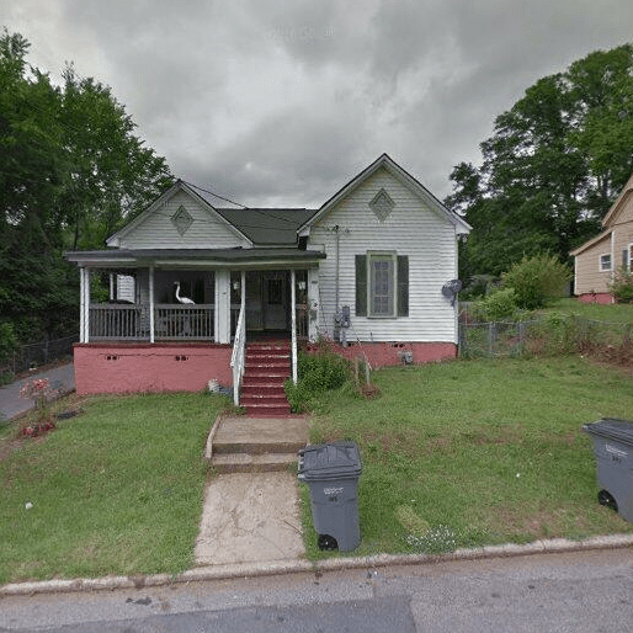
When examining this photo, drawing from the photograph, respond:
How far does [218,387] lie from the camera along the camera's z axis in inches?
347

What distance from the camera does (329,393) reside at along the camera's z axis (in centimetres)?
807

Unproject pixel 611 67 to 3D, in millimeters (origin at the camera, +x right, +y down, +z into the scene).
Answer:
(25006, -21295, 32583)

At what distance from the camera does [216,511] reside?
14.4 feet

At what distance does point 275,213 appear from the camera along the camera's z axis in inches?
600

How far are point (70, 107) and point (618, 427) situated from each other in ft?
93.4

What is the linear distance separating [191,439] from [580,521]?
5353 millimetres

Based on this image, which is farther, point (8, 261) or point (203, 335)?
point (8, 261)

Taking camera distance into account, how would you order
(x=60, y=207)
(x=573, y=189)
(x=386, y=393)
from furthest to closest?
(x=573, y=189) > (x=60, y=207) > (x=386, y=393)

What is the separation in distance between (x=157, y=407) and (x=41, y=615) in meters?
5.08

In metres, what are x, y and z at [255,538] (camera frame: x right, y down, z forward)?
(-0.67, 2.38, 3.94)

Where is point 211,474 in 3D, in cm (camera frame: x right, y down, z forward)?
(-153, 227, 524)

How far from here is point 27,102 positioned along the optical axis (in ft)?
49.3

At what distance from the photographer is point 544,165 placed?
32.0 metres

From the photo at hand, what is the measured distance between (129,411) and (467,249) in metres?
38.8

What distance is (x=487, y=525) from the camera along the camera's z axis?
13.3 ft

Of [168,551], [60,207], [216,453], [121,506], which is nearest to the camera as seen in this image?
[168,551]

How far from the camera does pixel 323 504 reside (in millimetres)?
3667

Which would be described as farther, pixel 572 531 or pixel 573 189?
pixel 573 189

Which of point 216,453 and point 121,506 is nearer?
point 121,506

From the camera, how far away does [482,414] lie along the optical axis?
6.93 meters

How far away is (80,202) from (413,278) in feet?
72.8

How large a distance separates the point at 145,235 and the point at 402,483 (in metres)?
10.0
